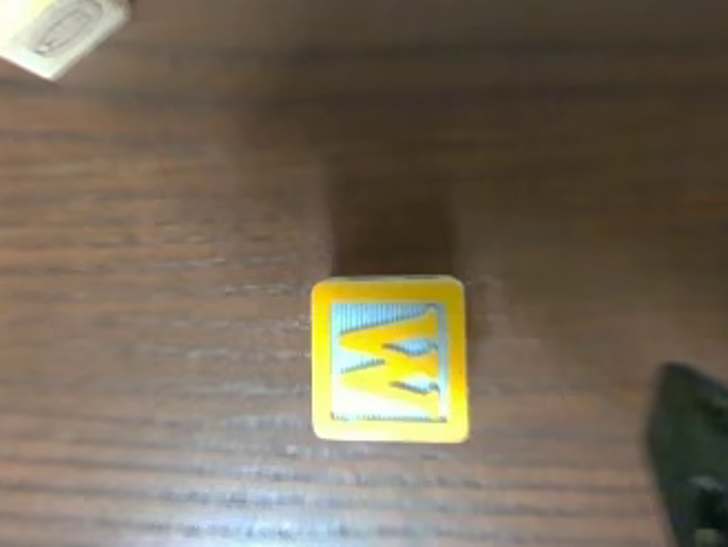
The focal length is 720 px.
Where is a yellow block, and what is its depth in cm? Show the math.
Position in the image: (388, 322)
Edges: (390, 277), (390, 439)
Size in the image = 439 − 277 = 162 px
True size ≈ 3.2 cm
Depth = focal length × true size ÷ size in the image = 720 × 3.2 ÷ 162 = 14.2 cm
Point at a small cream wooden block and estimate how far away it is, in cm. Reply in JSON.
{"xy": [38, 5], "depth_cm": 16.1}
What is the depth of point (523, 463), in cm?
16.0
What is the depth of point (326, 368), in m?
0.140
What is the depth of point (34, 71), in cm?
17.9
